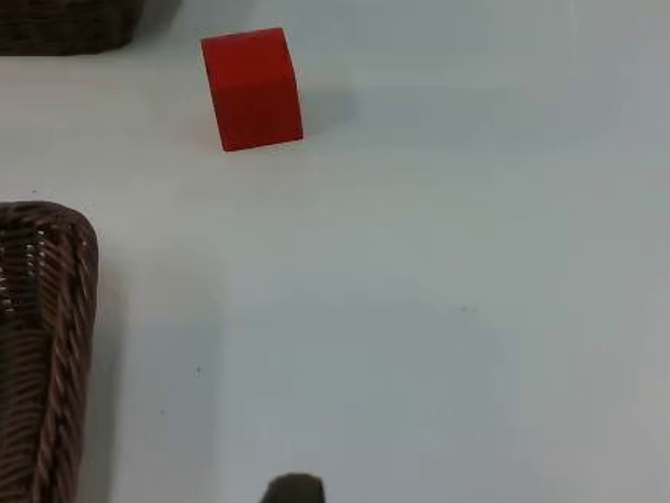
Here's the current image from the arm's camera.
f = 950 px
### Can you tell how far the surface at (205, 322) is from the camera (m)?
0.487 metres

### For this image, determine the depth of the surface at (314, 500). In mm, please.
108 millimetres

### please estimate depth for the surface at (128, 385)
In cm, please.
46.5 centimetres

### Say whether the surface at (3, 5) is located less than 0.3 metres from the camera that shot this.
no

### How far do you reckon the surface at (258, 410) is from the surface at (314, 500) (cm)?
34.7 centimetres

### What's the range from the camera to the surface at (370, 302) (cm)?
48.9 centimetres

